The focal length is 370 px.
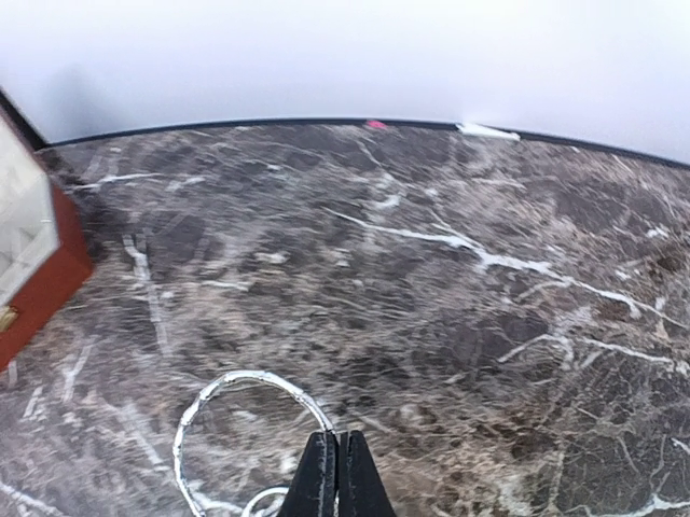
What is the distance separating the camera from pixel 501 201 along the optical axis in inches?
11.51

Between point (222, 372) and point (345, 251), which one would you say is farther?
point (345, 251)

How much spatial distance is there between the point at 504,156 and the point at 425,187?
0.088 meters

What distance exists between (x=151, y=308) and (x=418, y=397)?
24.2 cm

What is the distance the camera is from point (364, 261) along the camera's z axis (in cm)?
29.0

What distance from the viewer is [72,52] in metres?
0.387

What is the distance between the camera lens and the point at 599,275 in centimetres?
24.0

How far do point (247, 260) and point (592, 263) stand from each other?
289 millimetres

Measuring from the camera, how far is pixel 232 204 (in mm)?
353

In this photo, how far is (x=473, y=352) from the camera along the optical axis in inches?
9.29

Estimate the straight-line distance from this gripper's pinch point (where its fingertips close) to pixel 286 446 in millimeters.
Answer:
158

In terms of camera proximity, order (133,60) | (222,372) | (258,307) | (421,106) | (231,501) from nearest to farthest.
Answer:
(231,501), (222,372), (258,307), (421,106), (133,60)

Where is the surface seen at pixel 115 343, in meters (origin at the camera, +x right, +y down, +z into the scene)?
(-0.204, 0.078, 0.298)

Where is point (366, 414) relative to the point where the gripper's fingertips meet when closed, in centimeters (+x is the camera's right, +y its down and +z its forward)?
(2.0, 5.1, 13.7)

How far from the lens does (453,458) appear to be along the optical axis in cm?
20.3

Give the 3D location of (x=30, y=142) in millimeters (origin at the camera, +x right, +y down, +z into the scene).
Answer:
(-665, -255, 591)

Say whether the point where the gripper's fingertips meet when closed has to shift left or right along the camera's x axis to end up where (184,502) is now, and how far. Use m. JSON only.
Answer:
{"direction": "left", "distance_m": 0.110}

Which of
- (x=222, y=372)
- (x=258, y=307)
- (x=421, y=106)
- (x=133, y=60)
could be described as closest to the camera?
(x=222, y=372)

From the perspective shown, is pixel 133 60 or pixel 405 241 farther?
pixel 133 60

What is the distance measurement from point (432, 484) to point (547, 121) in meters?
0.356

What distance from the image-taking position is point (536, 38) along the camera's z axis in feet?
0.847

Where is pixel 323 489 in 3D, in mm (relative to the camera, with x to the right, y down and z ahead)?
(-2, 48, 67)

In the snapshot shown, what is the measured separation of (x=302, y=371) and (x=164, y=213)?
0.236 metres

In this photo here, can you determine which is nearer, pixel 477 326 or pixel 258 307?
pixel 477 326

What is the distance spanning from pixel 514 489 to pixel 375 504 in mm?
189

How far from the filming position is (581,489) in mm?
169

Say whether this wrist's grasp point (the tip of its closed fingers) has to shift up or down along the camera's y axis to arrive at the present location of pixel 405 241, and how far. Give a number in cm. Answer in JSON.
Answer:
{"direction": "up", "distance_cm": 6.6}
